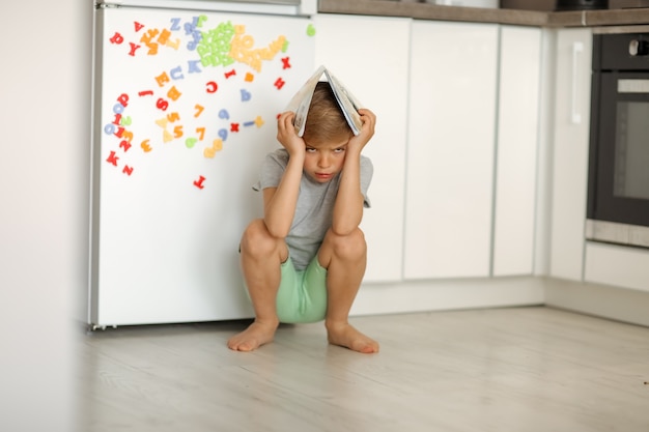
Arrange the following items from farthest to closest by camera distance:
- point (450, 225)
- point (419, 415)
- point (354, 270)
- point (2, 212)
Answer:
point (2, 212)
point (450, 225)
point (354, 270)
point (419, 415)

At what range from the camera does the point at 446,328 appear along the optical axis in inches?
120

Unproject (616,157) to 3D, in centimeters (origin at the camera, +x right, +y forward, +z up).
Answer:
(81, 315, 16)

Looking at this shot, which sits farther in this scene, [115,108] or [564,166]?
[564,166]

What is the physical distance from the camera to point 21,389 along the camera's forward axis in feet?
7.36

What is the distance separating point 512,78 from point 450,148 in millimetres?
291

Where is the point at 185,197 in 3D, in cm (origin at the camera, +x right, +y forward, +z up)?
(-35, 284, 5)

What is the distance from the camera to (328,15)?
9.86ft

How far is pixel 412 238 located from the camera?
126 inches

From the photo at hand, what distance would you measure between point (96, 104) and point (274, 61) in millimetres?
465

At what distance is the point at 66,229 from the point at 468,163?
210 cm

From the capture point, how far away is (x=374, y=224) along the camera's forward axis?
3117mm

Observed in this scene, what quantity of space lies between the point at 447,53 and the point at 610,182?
1.91 ft

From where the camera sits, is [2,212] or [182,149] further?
[2,212]

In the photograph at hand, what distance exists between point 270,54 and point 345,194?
48 cm

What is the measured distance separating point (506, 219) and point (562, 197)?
0.18 m

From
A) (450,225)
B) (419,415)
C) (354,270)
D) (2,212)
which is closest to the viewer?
(419,415)

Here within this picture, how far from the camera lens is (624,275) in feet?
10.2

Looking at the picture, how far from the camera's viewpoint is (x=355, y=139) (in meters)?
2.66

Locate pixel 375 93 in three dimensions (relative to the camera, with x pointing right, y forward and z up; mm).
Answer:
(140, 3092, 335)

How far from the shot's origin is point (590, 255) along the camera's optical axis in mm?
3219

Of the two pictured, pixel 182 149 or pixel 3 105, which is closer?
pixel 182 149

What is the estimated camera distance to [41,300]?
10.7 feet
